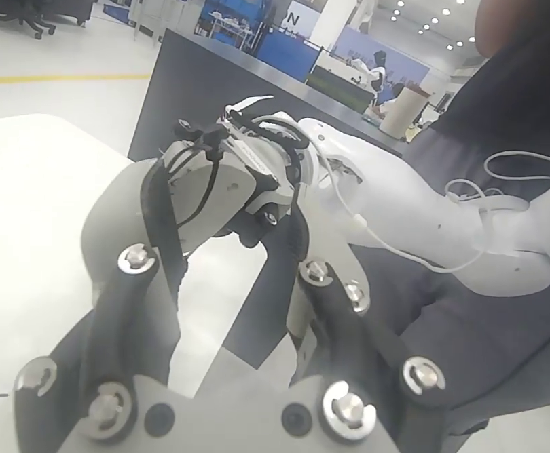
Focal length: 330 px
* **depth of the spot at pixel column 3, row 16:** 2.7 m
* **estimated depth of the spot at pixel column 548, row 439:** 1.8 m
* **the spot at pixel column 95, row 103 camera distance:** 2.3 m
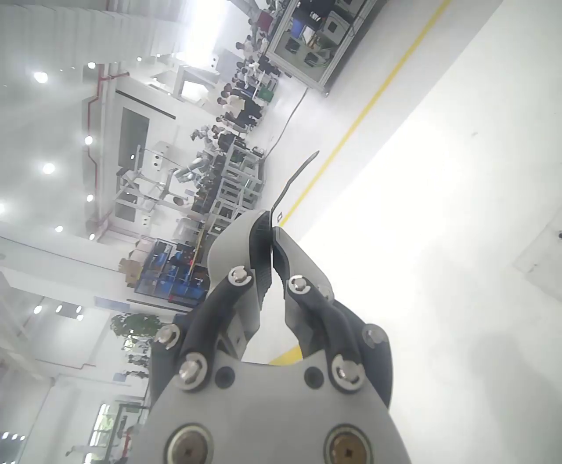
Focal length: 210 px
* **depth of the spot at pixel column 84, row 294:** 3.9 m
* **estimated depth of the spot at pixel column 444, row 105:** 0.4 m
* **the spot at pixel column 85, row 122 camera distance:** 5.1 m
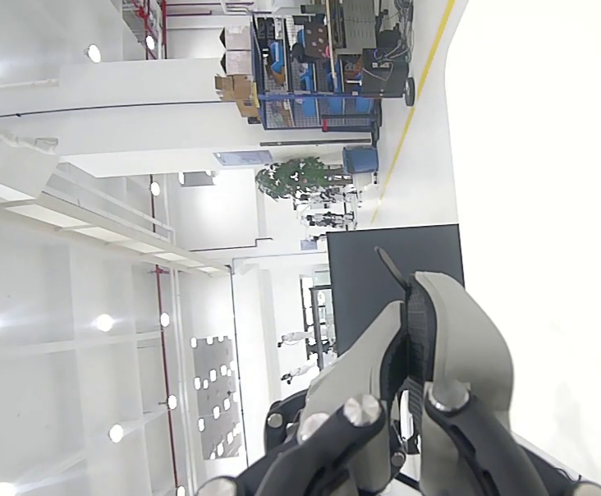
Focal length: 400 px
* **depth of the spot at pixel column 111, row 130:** 4.9 m
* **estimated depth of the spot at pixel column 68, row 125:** 4.9 m
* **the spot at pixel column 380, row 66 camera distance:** 3.8 m
